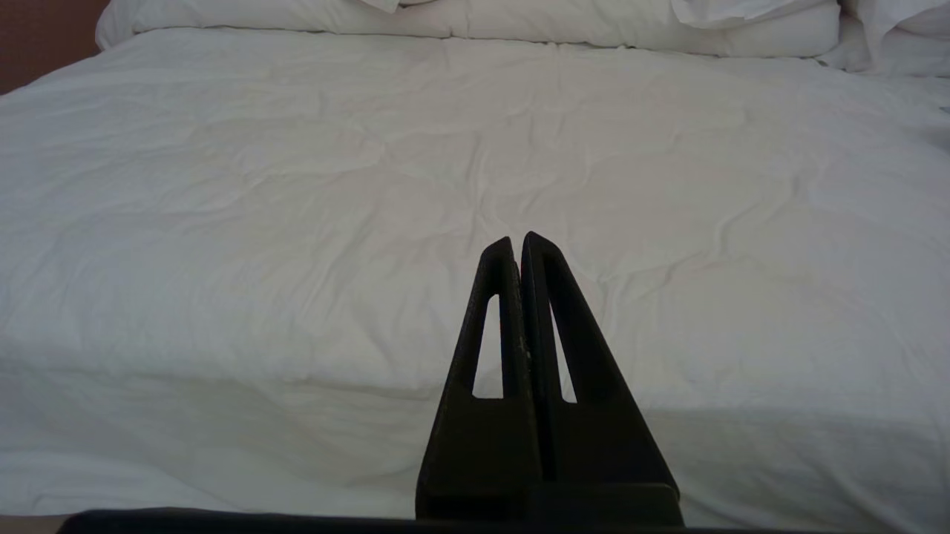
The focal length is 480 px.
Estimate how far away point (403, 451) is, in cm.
48.1
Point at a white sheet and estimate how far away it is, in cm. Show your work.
Location: (605, 23)
Edges: (98, 28), (837, 28)
Span in pixels = 837 - 98 = 739 px
Real span ≈ 169.0 cm
Depth = focal length × real span / span in pixels = 480 × 169.0 / 739 = 109.8 cm
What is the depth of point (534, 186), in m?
0.647
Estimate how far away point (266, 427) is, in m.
0.483
